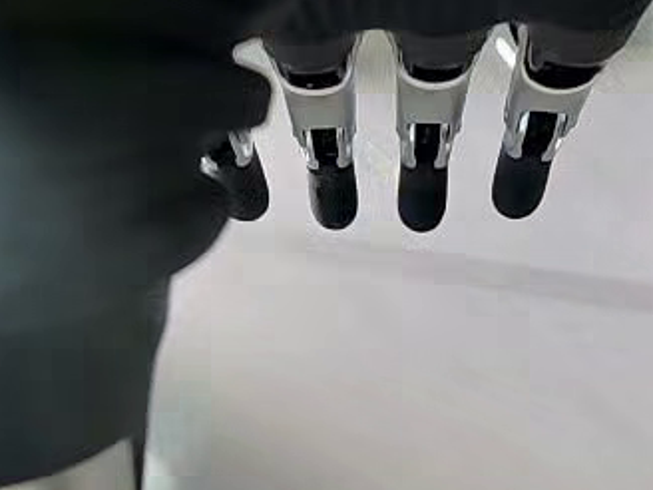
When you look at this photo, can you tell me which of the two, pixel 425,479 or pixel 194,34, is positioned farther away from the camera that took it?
pixel 425,479
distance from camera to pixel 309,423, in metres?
1.030m
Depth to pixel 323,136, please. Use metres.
0.201m
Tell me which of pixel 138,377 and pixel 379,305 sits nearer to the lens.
pixel 138,377
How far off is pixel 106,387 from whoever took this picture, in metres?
0.085m
